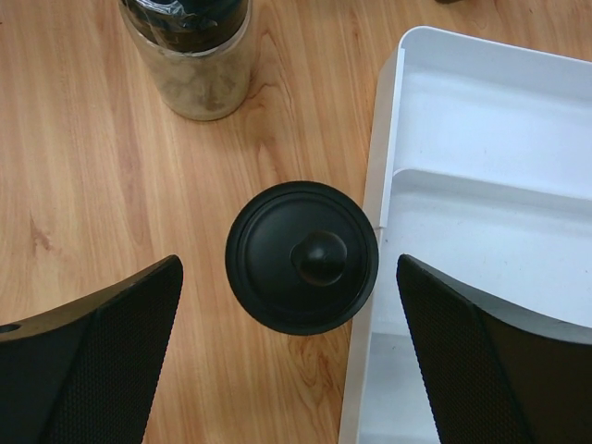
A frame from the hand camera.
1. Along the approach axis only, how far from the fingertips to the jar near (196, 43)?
8.4 cm
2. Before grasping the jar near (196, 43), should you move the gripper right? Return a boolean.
false
